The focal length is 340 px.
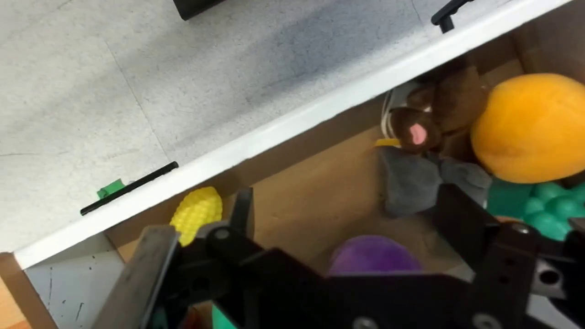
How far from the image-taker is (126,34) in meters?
0.766

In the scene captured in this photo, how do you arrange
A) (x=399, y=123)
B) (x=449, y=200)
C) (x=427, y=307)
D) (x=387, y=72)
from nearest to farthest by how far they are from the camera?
(x=427, y=307), (x=449, y=200), (x=387, y=72), (x=399, y=123)

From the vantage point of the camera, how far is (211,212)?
0.778ft

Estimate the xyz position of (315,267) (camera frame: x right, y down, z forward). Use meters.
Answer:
(0.017, 0.080, 0.263)

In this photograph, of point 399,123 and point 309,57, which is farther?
point 309,57

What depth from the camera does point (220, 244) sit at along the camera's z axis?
0.342 ft

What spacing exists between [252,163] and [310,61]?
551mm

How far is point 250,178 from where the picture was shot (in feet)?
0.835

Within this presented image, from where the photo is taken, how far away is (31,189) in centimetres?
83.1

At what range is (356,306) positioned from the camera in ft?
0.239

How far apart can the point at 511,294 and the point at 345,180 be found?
0.575ft

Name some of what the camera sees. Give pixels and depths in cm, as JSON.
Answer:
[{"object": "purple plush toy", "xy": [375, 255], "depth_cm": 21.8}, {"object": "drawer", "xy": [292, 132], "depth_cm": 17.3}, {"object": "pale floor", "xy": [68, 100], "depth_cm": 79.6}]

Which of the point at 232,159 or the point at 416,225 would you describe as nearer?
the point at 232,159

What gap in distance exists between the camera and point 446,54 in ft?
0.525

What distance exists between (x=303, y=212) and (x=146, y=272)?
0.566 feet

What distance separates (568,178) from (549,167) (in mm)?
51

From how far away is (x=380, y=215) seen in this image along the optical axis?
0.825 ft

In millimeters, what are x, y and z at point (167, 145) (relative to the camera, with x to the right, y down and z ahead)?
(-292, -45, 781)
